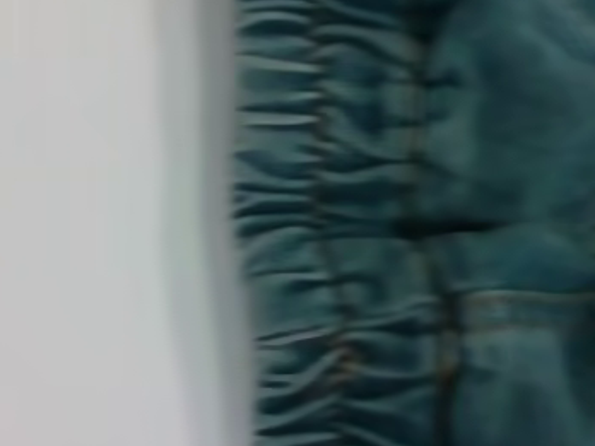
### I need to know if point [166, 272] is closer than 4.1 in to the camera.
No.

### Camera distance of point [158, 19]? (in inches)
Point [158, 19] sits about 9.1 in away.

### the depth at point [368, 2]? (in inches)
Close to 9.7 in.

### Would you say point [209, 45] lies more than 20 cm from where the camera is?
Yes.

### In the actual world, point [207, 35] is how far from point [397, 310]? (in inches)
That's roughly 3.0 in.

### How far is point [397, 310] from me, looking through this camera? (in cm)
Roughly 23.0 cm.

